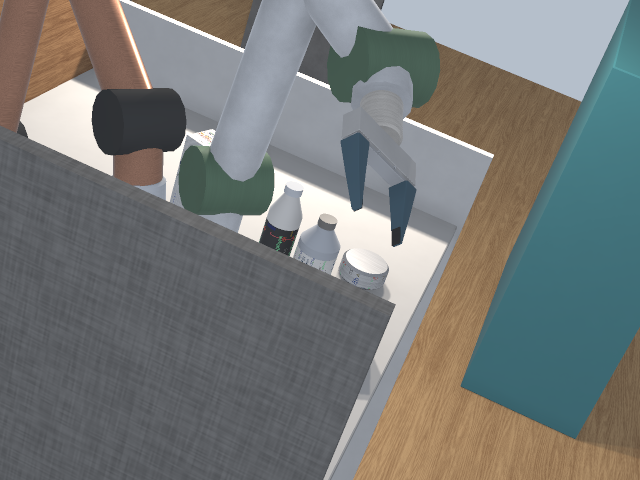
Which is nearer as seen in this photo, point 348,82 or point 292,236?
point 348,82

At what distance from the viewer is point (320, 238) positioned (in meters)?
1.62

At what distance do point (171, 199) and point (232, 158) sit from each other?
0.32 metres

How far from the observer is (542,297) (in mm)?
2870

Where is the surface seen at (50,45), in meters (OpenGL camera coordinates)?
(-0.523, 0.377, -1.961)

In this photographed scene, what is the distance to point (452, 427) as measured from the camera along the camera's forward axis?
114.36 inches

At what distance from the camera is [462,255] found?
12.432 ft

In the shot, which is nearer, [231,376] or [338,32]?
[231,376]

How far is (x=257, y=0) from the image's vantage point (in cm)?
446.8

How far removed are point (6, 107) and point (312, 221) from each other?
63.3 cm

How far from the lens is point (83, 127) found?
194.9 centimetres

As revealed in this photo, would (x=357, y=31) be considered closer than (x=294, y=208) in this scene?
Yes

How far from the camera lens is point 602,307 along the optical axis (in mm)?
2824

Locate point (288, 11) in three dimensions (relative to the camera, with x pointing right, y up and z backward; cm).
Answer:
(-4.1, 29.8, -131.7)

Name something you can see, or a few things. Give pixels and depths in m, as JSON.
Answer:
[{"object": "bottle", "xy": [283, 220], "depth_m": 1.635}]

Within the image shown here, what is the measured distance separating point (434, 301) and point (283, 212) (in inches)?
74.50

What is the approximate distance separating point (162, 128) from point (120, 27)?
5.67 inches

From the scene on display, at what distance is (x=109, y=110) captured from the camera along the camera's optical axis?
1150 millimetres
